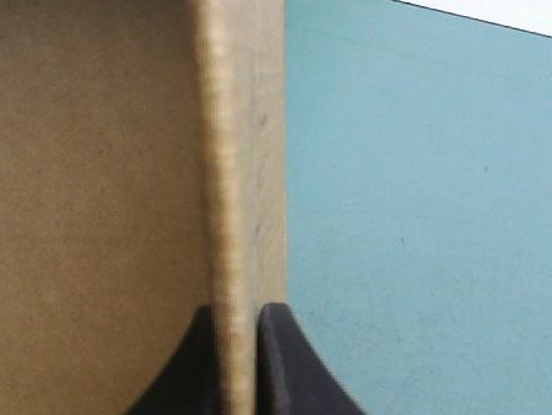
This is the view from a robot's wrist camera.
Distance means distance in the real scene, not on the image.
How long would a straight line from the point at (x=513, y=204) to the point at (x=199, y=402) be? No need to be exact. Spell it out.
forty-one centimetres
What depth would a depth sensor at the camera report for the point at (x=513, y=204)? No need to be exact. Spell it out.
forty-five centimetres
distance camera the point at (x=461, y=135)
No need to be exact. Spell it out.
forty-seven centimetres
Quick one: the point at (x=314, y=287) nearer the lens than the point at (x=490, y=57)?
yes
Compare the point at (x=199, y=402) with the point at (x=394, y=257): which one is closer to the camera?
the point at (x=199, y=402)
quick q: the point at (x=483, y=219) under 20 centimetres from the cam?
no
